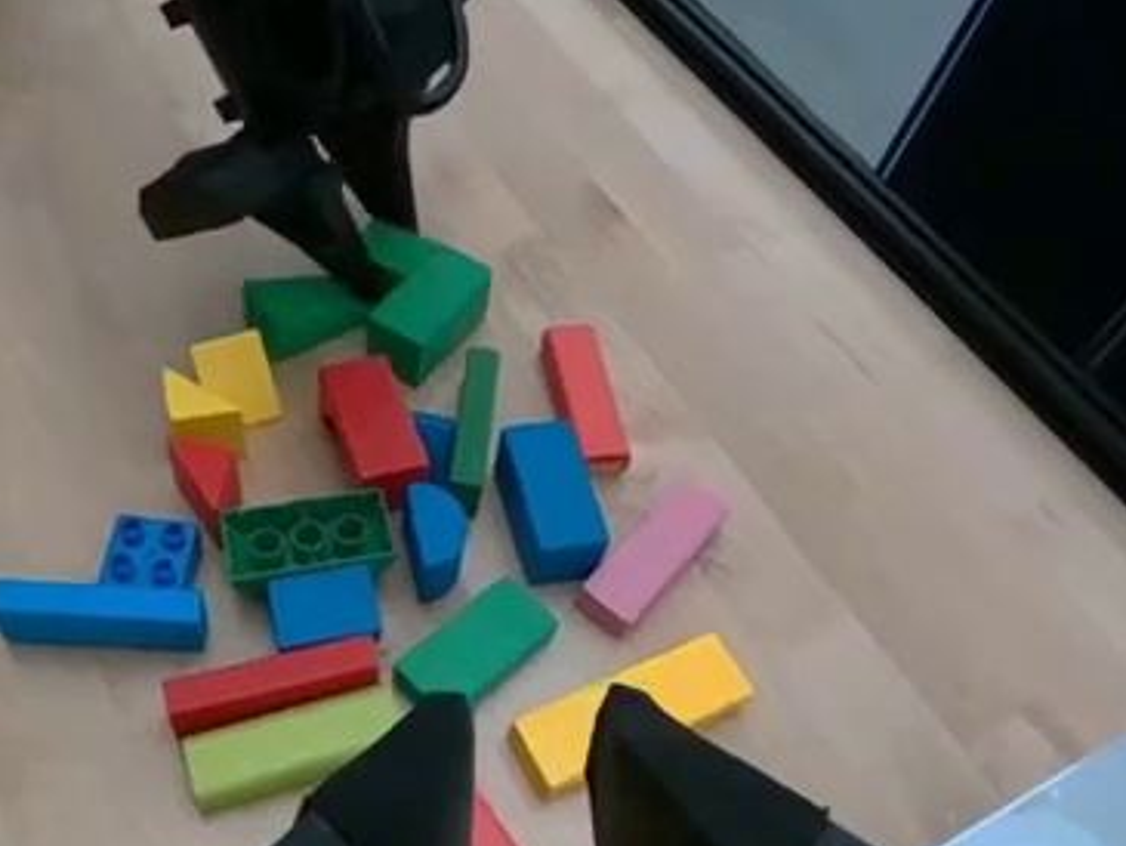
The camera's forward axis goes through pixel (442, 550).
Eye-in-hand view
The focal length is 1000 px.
> Locate the pink bar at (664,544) in 3D relative to the camera. Output x, y, z in cm, where the axes are x right, y down, z forward.
(9.0, -0.2, 40.9)
